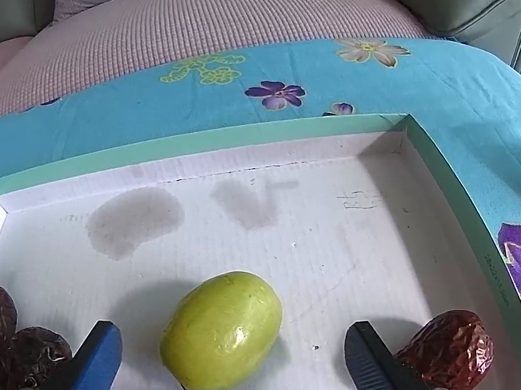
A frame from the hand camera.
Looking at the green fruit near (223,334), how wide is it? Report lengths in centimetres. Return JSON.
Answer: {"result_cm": 4.8}
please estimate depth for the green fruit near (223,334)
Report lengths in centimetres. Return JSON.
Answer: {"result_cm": 11.3}
